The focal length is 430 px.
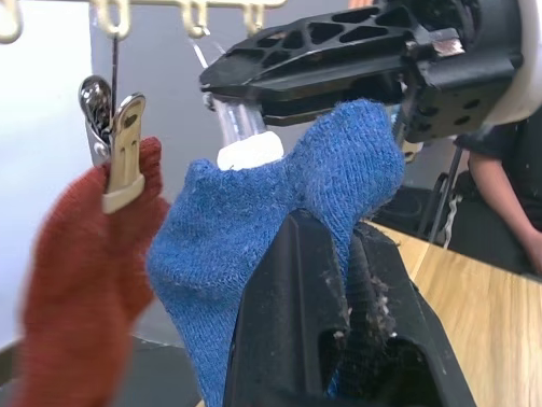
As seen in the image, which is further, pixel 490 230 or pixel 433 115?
pixel 490 230

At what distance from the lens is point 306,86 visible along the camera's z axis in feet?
0.394

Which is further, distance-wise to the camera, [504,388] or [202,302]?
[504,388]

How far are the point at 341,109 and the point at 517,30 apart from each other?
66 millimetres

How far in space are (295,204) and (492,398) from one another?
32.6 cm

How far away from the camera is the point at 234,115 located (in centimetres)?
13.5

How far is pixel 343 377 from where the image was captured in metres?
0.068

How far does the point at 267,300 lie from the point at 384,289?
1.9 centimetres

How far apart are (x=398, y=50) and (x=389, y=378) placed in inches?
3.73

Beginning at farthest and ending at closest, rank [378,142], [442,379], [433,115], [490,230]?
[490,230] → [433,115] → [378,142] → [442,379]

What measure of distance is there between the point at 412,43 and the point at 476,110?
36mm

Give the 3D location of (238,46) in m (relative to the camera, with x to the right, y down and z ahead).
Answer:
(-0.010, -0.051, 0.138)

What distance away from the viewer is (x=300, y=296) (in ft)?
0.213

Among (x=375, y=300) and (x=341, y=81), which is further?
(x=341, y=81)

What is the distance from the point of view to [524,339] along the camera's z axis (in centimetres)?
38.9

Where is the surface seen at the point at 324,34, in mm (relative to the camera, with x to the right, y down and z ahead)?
(16, -51, 128)

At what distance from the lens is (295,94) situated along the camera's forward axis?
122 mm

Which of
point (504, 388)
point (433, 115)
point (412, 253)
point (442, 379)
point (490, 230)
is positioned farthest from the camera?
point (490, 230)

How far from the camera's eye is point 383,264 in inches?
2.95

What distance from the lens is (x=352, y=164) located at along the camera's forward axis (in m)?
0.089

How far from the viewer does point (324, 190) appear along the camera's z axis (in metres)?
0.088

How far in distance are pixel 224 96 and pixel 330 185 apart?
0.061 m

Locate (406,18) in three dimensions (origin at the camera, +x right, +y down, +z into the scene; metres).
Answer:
(0.041, -0.055, 0.125)
